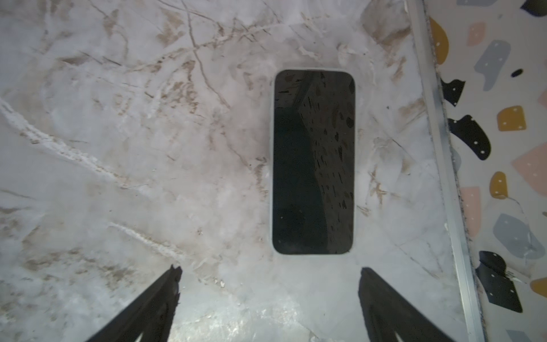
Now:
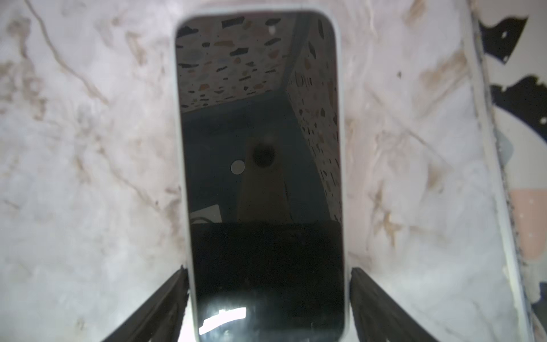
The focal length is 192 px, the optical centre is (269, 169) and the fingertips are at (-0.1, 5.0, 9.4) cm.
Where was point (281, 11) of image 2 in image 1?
[328, 71]
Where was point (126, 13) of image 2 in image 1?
[245, 62]
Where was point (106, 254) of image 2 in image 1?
[218, 191]
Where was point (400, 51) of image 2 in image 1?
[388, 95]
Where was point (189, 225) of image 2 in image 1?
[272, 176]
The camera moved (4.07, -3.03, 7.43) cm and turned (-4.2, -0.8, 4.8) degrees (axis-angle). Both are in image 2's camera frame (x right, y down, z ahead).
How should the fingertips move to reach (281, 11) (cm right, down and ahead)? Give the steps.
In image 1: (328, 71)
Lens distortion: small
With the camera's turn undone = (328, 71) rotated by (4.2, 0.8, -4.8) degrees = (324, 47)
Shift in x = 324 − 281 = 43 px
Pixels from centre = 324 − 269 = 55 px
Depth = (focal length × move right − pixels from centre × move ahead) / shift = (192 × 4.07 − 55 × 7.43) / 43 = (781.44 − 408.65) / 43 = 372.79 / 43 = 8.7 cm
Right of the camera ≈ 0.5 cm
Down from the camera ≈ -6.7 cm
Offset = (right, down, depth) − fingertips = (0.5, -6.7, 8.7) − (-0.1, 5.0, 9.4) = (0.6, -11.7, -0.7) cm
If I closed now, would that point be between the fingertips? no
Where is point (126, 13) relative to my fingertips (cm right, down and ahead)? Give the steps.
In image 1: (245, 62)
Lens distortion: small
With the camera's turn undone = (245, 62) rotated by (4.2, 0.8, -4.8) degrees = (237, 45)
Shift in x = 237 − 126 = 111 px
Pixels from centre = 237 − 269 = -32 px
Depth = (focal length × move right − pixels from centre × move ahead) / shift = (192 × 4.07 − (-32) × 7.43) / 111 = (781.44 − (-237.76)) / 111 = 1019.2 / 111 = 9.2 cm
Right of the camera ≈ -6.8 cm
Down from the camera ≈ -7.0 cm
Offset = (right, down, depth) − fingertips = (-6.8, -7.0, 9.2) − (-0.1, 5.0, 9.4) = (-6.7, -12.0, -0.2) cm
If I closed now, would that point be between the fingertips? no
